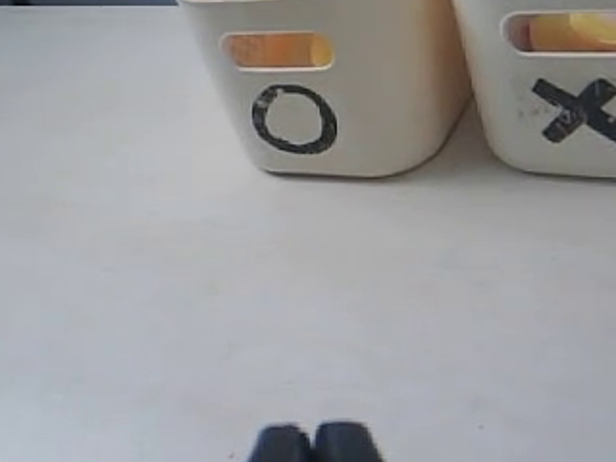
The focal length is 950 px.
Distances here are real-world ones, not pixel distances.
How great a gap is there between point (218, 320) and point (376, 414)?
0.133 m

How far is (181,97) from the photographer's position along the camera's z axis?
2.666 feet

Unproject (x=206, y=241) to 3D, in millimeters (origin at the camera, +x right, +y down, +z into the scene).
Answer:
(-68, 7, 635)

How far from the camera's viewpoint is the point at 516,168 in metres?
0.601

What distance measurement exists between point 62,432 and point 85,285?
130 mm

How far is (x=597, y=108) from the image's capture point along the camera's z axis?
0.534 m

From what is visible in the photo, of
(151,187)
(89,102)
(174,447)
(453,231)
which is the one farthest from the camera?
(89,102)

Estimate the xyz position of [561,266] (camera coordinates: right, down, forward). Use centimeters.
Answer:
(14.0, 2.0, 52.5)

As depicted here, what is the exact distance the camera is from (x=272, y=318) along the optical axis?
0.556 m

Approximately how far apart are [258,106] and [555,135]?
7.65 inches

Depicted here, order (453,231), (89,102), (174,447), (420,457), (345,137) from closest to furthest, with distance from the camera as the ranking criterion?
(420,457), (174,447), (453,231), (345,137), (89,102)

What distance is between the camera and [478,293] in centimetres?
52.5

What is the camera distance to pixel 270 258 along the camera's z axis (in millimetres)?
601

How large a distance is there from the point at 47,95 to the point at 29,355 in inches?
14.66

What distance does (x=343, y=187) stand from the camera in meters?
0.642

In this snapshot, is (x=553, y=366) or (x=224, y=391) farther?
(x=224, y=391)

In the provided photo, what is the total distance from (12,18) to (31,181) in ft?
1.278

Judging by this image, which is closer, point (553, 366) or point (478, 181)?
point (553, 366)

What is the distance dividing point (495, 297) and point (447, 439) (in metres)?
0.100

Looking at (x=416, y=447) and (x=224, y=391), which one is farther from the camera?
(x=224, y=391)

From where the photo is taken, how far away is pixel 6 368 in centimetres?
58.5

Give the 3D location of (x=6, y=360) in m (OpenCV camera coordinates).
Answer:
(-0.187, 0.081, 0.592)

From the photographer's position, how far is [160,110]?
2.639 ft
